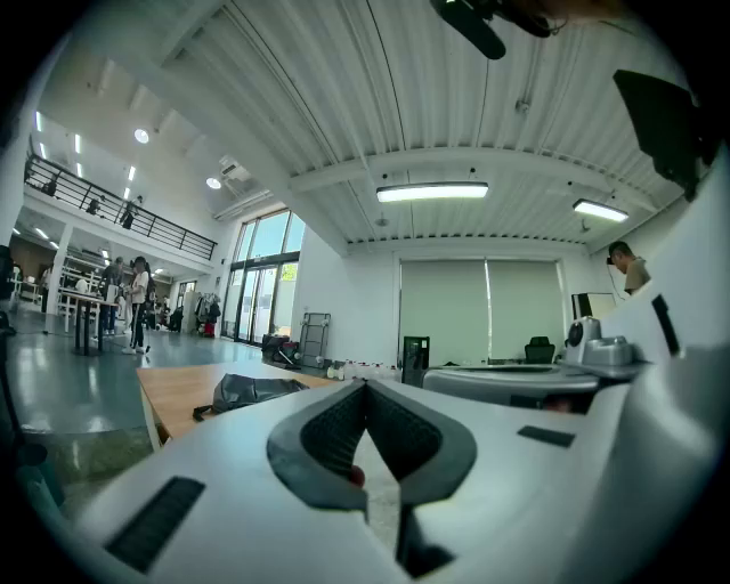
So how far away from us is point [351, 341] in this picture in meters? A rough figure will do.
3.5
Estimate how far from the lens point [463, 173] is. (Unit: meters) A rough figure will do.
1.7
What's the range from the camera to point [326, 177] in meters? A rough figure will do.
1.8
distance from camera to point [292, 192] in meters? A rough figure will do.
2.0
